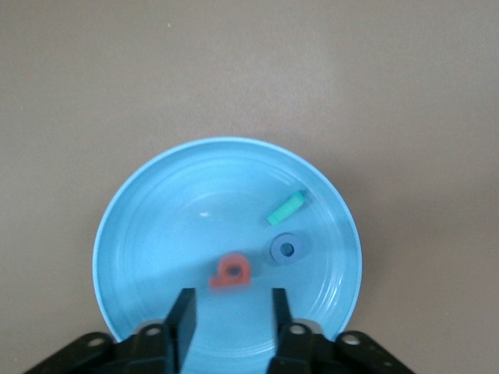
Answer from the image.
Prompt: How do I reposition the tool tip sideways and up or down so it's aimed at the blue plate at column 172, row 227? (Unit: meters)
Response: Left 0.051 m; up 0.028 m

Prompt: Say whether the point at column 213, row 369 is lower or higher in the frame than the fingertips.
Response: Lower

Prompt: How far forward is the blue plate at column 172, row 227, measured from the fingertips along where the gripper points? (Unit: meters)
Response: 0.072 m

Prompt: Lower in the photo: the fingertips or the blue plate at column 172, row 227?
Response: The fingertips

